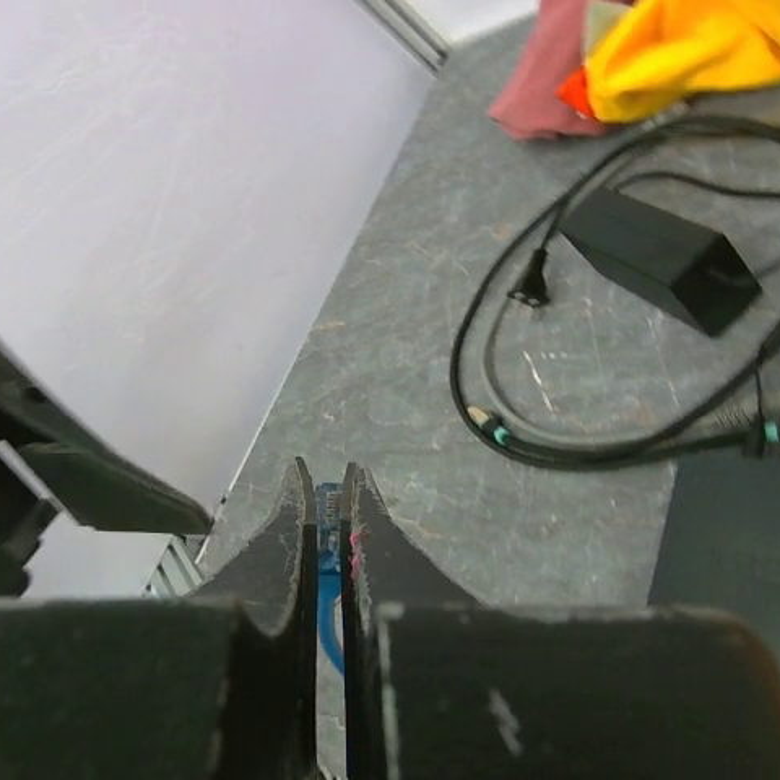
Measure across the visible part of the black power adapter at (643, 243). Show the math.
Actual span ≈ 11.5 cm
Endpoints: (577, 205), (747, 304)
Span in the image = √((747 − 577)² + (304 − 205)²) = 197 px
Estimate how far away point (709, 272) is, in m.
0.33
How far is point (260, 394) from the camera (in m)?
0.84
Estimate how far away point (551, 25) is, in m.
0.47
